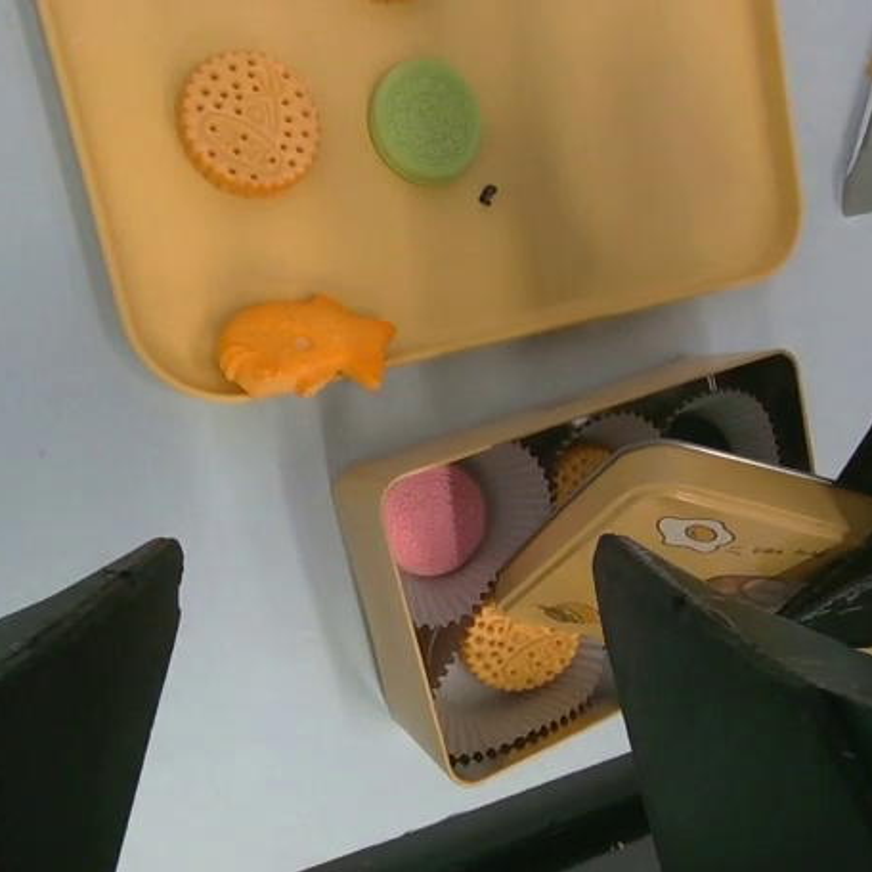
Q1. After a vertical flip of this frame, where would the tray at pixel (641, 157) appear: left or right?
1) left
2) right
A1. 2

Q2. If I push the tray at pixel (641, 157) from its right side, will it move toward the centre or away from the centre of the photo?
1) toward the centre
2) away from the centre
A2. 1

